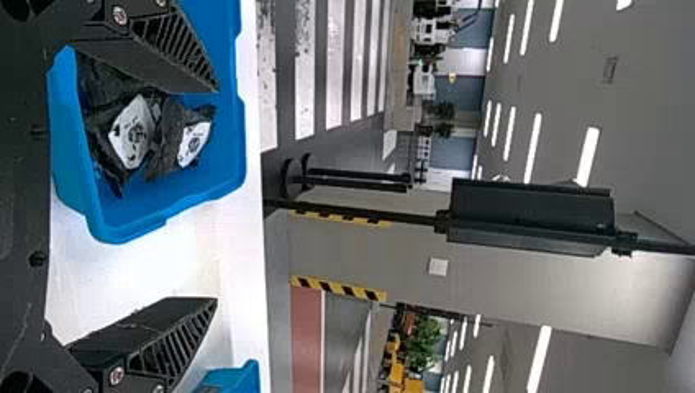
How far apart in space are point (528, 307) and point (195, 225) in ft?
8.40

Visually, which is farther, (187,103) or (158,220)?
(187,103)

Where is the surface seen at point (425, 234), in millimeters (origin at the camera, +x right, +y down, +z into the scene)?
(550, 284, 2524)

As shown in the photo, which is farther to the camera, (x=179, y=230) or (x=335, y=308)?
(x=335, y=308)

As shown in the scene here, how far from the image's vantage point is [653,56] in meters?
2.91

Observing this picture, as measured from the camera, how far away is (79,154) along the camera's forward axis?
0.28 m

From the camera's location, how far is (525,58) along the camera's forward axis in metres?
7.18

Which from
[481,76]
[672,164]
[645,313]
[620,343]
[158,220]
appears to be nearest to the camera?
[158,220]

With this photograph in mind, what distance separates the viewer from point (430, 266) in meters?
2.58

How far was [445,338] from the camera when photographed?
10.77 metres

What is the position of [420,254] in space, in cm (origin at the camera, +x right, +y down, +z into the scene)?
(52.6, 43.3, 257.8)

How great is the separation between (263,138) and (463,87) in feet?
33.24

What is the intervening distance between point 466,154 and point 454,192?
10.50 m

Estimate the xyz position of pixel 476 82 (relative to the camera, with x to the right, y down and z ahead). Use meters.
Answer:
(3.950, -3.476, 10.890)

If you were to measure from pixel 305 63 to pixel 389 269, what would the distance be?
1.73 m

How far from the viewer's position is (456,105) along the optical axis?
11.25 m

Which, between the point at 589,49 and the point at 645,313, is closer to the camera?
the point at 645,313

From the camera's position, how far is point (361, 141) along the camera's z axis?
196.41 inches

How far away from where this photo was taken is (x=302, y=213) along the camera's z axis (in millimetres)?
2746

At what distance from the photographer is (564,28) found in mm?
5130

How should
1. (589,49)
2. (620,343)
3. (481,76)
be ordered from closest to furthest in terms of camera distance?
(620,343) → (589,49) → (481,76)

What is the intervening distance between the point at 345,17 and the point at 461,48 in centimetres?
824.1

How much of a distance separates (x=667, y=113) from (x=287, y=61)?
9.305 ft
